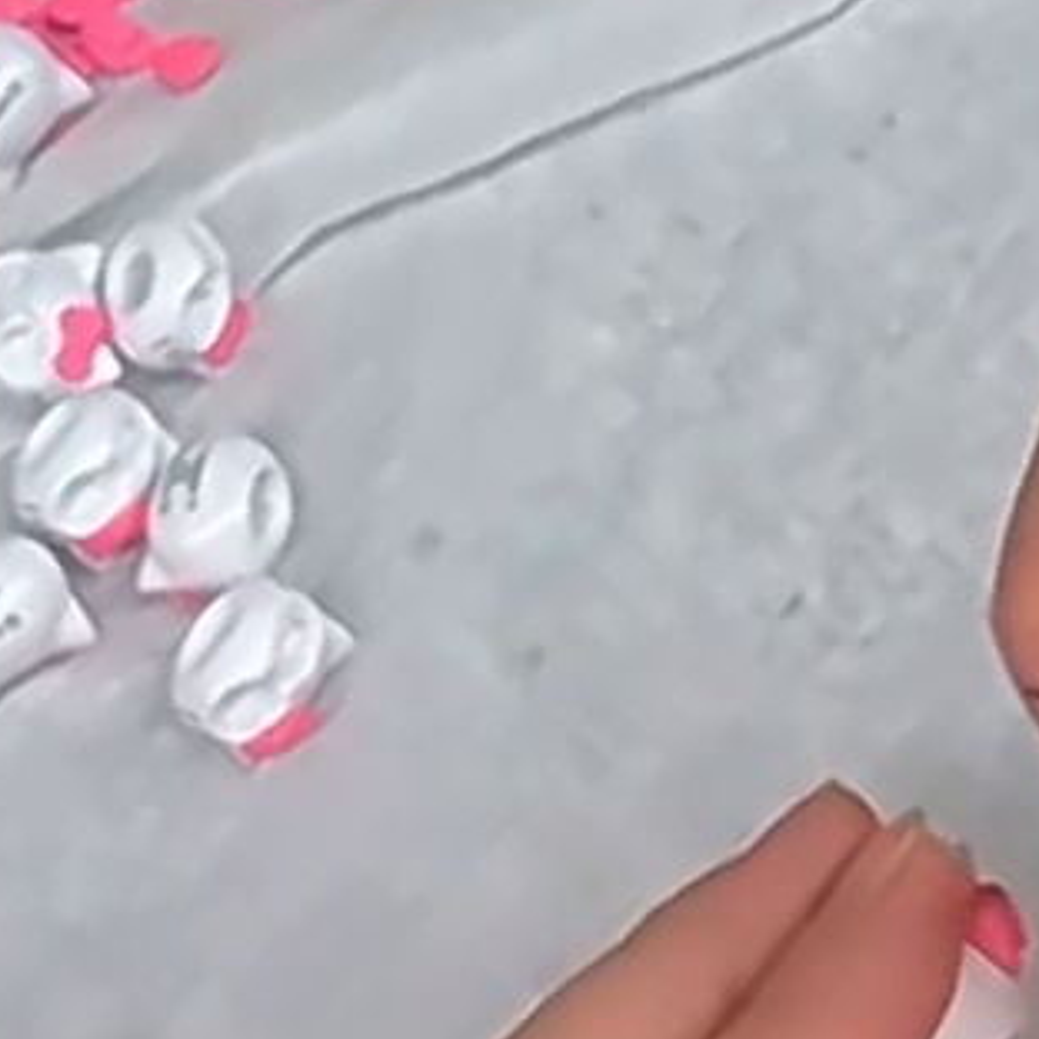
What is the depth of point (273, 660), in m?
0.382
